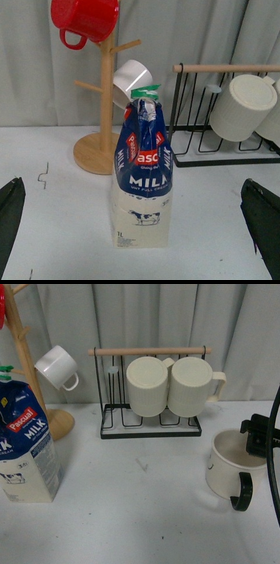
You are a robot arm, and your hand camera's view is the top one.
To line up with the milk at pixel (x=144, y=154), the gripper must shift right.
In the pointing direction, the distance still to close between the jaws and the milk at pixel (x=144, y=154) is 13.0 centimeters.
